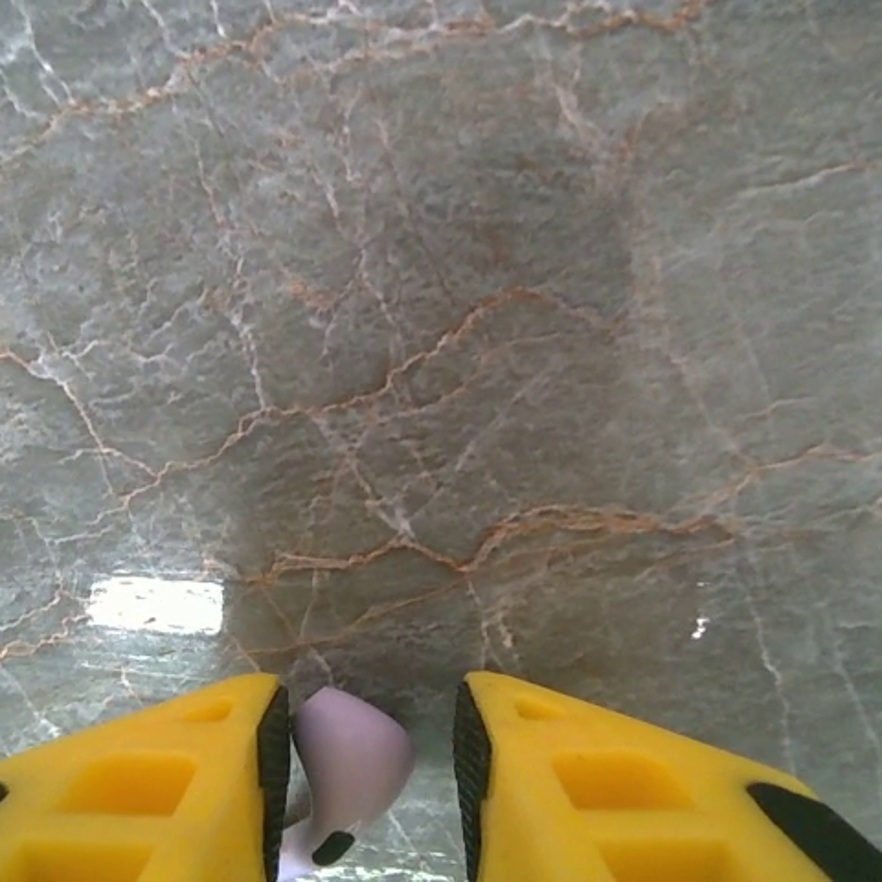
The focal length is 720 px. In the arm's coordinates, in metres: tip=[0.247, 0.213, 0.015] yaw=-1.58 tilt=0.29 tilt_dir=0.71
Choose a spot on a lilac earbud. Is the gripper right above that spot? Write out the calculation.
Lilac earbud: at (353, 748)
Spot straight below the gripper: (374, 705)
Gap right in the image: about -0.001 m
Gap up in the image: about -0.003 m
Image right, in the arm's axes = (cos(yaw), sin(yaw)) = (cos(-1.58), sin(-1.58)) = (-0.009, -1.000)
Image up, in the arm's axes = (-sin(yaw), cos(yaw)) = (1.000, -0.009)
Move = gap right * image right + gap up * image up = -0.001 * (-0.009, -1.000) + (-0.003) * (1.000, -0.009) = (-0.003, 0.001) m
Target = tip + move = (0.247, 0.213) + (-0.003, 0.001) = (0.244, 0.214) m
Distance to move = sqrt((-0.003)^2 + 0.001^2) = 0.003 m
Lined up (within 0.02 m)? 0.003 < 0.02, so yes
